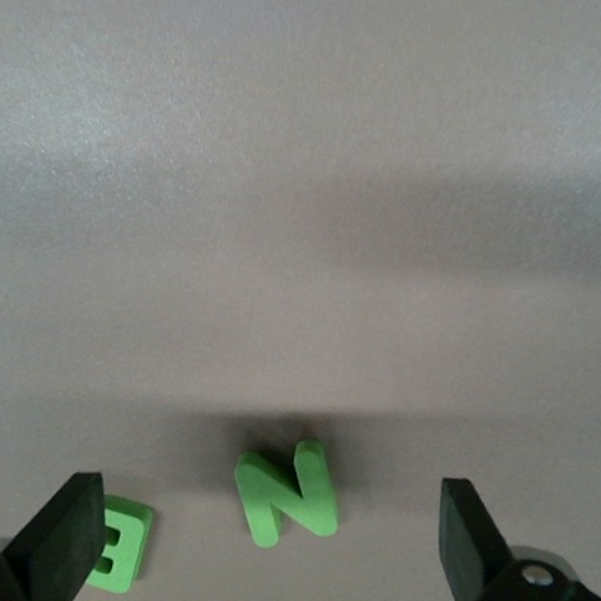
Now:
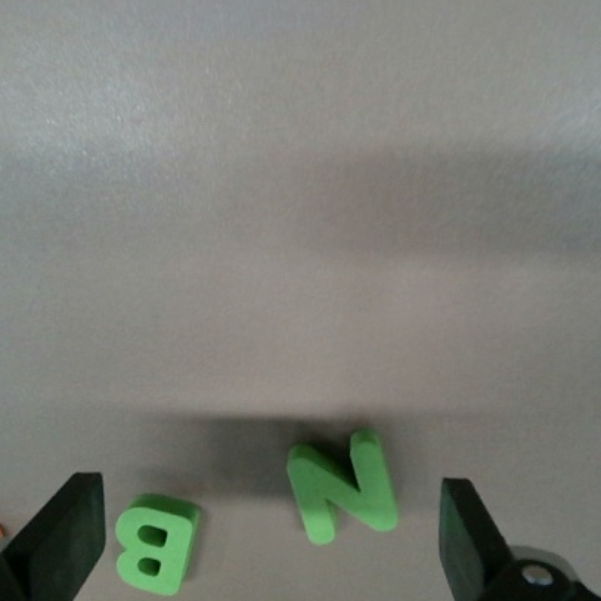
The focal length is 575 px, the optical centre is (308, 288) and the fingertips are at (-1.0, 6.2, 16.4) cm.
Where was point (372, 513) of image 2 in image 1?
[314, 518]
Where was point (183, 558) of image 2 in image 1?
[135, 557]
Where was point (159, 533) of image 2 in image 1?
[113, 532]
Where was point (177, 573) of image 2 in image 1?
[129, 571]
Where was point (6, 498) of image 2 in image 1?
out of view
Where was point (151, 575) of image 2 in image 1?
[104, 572]
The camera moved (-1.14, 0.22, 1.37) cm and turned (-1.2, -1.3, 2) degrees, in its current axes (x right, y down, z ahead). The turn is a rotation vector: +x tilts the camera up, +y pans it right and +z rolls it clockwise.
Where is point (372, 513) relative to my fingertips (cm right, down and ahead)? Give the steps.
In image 1: (314, 518)
Lens distortion: small
With the camera's turn undone = (314, 518) rotated by (1.2, 1.3, -2) degrees = (335, 504)
Disparity in x = 335 - 372 = -37 px
Pixels from centre = 335 - 308 = 27 px
Depth = (focal length · move right - pixels from centre · move ahead) / disparity = (575 · (-1.14) - 27 · 1.37) / (-37) = (-655.5 - 36.99) / (-37) = -692.49 / (-37) = 18.7 cm
Right of the camera = (x - centre x) · depth / focal length = (372 - 308) · 18.7 / 575 = 2.1 cm
Down from the camera = (y - centre y) · depth / focal length = (513 - 288) · 18.7 / 575 = 7.3 cm
From the fingertips = (right, down, depth) - fingertips = (2.1, 7.3, 18.7) - (-1.0, 6.2, 16.4) = (3.1, 1.1, 2.3) cm
Between the fingers? no
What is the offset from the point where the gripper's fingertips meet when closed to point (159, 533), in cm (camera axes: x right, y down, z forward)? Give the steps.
In image 1: (113, 532)
Lens distortion: small
With the camera's turn undone = (113, 532) rotated by (1.2, 1.3, -2) degrees = (137, 523)
Disparity in x = 137 - 159 = -22 px
Pixels from centre = 137 - 308 = -171 px
Depth = (focal length · move right - pixels from centre · move ahead) / disparity = (575 · (-1.14) - (-171) · 1.37) / (-22) = (-655.5 - (-234.27)) / (-22) = -421.23 / (-22) = 19.1 cm
Right of the camera = (x - centre x) · depth / focal length = (159 - 308) · 19.1 / 575 = -4.9 cm
Down from the camera = (y - centre y) · depth / focal length = (533 - 288) · 19.1 / 575 = 8.1 cm
From the fingertips = (right, down, depth) - fingertips = (-4.9, 8.1, 19.1) - (-1.0, 6.2, 16.4) = (-3.9, 1.9, 2.7) cm
Between the fingers? no
